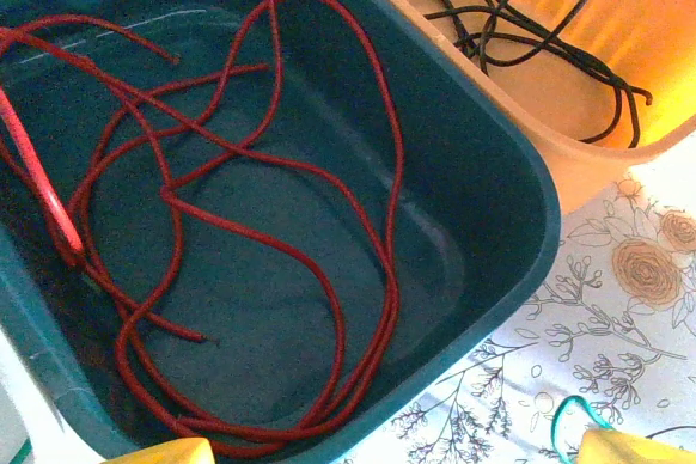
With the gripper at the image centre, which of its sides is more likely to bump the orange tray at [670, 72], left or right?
Right

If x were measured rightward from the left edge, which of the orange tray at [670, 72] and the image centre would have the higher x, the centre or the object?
The object

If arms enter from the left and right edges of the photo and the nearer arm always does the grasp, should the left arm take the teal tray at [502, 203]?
No

